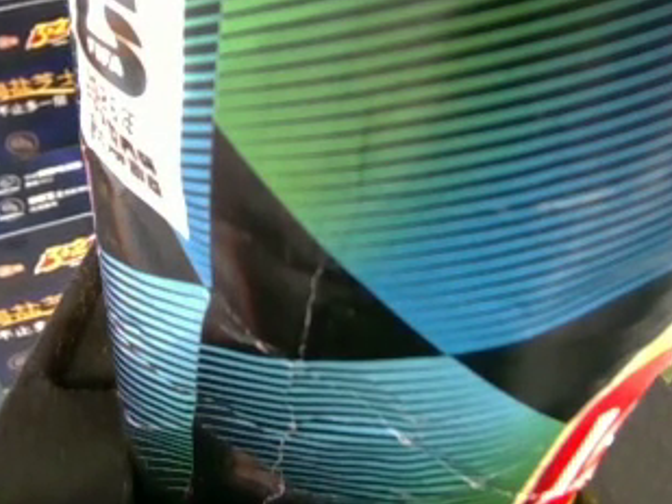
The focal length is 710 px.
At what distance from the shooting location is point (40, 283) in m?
0.26

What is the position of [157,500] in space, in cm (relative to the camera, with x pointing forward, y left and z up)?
(7.0, 1.7, -2.4)

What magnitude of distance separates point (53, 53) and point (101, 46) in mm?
321

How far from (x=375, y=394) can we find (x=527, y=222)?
1.9cm

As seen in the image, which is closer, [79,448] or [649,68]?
[649,68]

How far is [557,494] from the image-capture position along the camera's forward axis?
0.07 meters

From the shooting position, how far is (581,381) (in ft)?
0.19

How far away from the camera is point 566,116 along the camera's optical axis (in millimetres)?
42

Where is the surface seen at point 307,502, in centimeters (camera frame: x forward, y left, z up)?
(6.6, 0.3, -2.2)

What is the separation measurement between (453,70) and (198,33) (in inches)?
0.60

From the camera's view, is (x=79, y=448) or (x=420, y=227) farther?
(x=79, y=448)

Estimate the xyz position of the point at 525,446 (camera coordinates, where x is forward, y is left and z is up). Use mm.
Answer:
(61, -15, -16)

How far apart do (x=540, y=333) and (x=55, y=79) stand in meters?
0.34

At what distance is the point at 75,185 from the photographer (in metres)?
0.25

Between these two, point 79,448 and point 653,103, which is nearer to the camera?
point 653,103

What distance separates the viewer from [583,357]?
5.5 centimetres

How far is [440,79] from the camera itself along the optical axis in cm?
4.1

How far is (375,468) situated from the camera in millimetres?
62

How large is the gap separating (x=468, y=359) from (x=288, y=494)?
23 millimetres

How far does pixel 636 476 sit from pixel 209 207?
0.172 ft

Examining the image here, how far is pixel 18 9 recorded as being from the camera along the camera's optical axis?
1.021 ft
